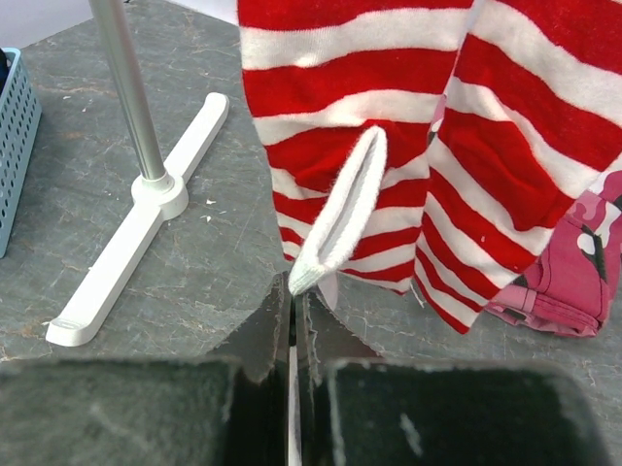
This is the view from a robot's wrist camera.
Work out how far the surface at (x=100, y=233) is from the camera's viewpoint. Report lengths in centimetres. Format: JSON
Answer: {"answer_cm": 43.9}
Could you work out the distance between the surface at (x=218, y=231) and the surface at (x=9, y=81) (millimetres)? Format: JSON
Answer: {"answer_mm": 307}
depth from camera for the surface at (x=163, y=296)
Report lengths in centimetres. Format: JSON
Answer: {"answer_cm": 39.5}
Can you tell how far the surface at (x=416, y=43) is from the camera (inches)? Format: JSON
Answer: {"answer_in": 5.3}
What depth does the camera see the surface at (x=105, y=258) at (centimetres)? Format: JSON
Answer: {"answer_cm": 39.3}
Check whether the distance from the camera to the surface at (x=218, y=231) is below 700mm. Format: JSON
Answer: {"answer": true}
